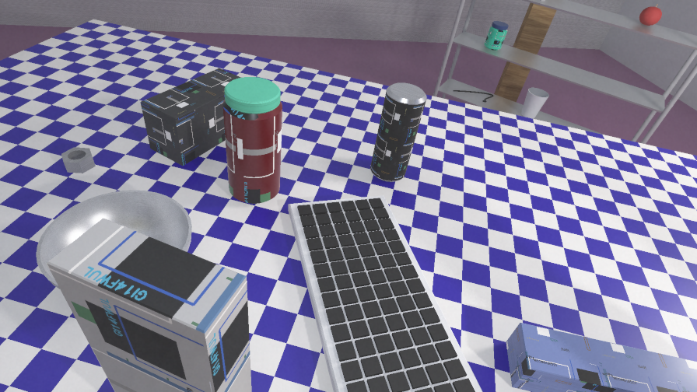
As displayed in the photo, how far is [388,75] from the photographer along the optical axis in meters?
2.374

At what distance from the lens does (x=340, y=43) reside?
8.639ft

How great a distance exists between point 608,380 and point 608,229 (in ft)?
0.933

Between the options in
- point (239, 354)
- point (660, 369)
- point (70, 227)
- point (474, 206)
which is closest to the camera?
point (239, 354)

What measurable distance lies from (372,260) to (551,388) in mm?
210

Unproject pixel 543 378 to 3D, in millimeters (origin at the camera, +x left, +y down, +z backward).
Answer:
(-176, 165, -377)

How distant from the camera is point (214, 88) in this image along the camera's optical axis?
0.593 m

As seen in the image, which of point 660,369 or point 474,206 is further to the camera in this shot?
point 474,206

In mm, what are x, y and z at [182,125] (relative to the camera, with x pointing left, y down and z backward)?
(215, -91, -539)

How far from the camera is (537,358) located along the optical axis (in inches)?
14.97

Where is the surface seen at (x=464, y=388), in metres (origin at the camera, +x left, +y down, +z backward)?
(-0.103, 0.172, -0.372)

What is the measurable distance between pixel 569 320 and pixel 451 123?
40.8 centimetres

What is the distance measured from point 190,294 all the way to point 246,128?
0.280m

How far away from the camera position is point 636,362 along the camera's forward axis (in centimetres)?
39.0

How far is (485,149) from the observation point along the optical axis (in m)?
0.710

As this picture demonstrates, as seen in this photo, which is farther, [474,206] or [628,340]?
[474,206]

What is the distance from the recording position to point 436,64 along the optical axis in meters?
2.575

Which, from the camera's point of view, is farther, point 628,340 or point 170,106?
point 170,106

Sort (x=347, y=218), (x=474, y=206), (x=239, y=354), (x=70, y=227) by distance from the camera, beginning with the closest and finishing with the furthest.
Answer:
(x=239, y=354) < (x=70, y=227) < (x=347, y=218) < (x=474, y=206)

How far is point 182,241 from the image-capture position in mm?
446

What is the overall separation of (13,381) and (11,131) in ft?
1.279

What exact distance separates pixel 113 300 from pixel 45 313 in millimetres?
255

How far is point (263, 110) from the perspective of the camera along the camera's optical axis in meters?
0.448
